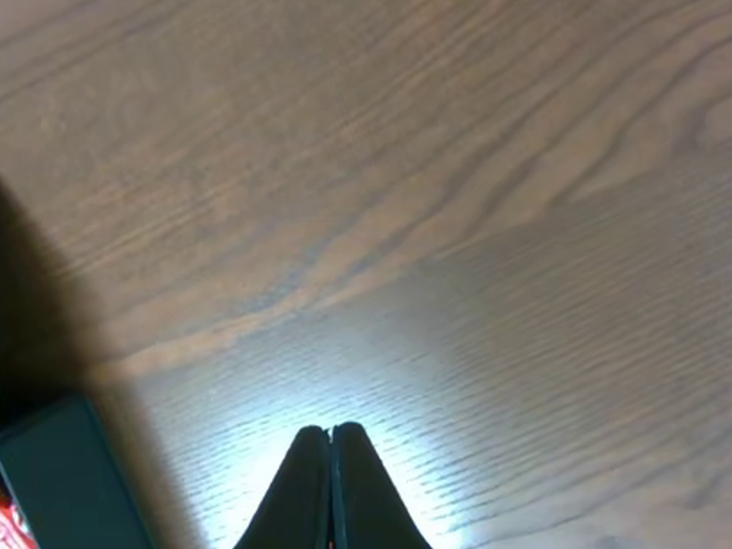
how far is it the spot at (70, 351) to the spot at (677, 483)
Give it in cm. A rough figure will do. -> about 36 cm
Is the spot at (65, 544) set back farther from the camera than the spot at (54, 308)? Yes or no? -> no
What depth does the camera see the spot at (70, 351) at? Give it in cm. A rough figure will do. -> about 36 cm
